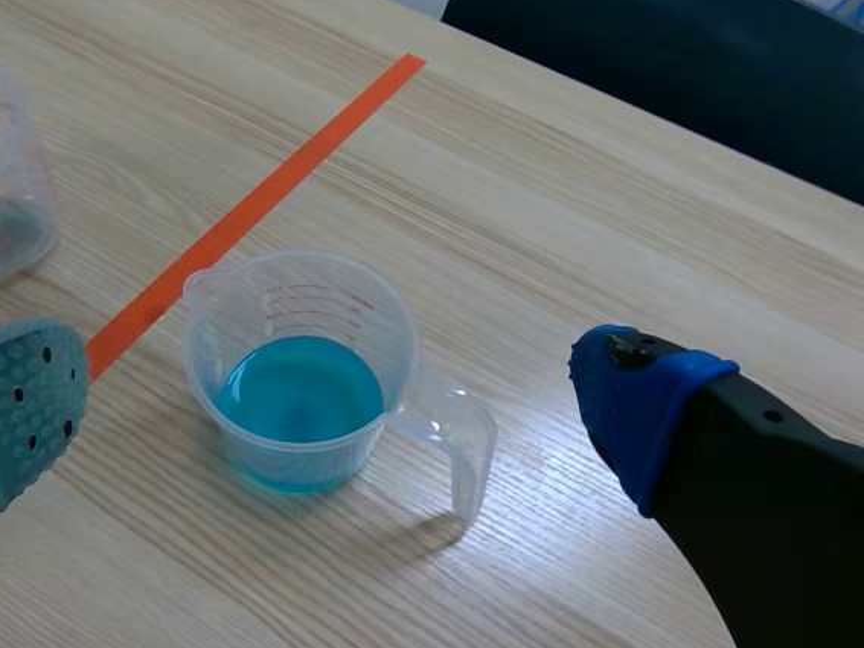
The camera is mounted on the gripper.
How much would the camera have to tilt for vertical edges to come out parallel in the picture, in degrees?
55
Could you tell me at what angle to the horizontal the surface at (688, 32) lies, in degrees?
54
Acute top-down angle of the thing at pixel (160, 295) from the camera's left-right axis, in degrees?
61
